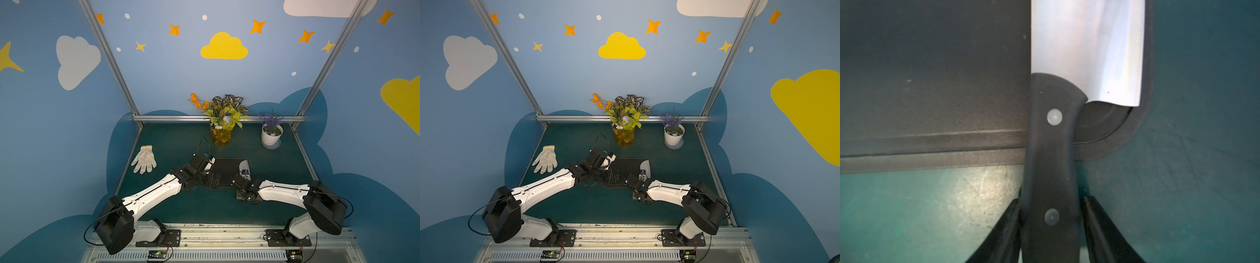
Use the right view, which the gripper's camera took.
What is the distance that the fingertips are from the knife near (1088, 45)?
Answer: Close to 0.100 metres.
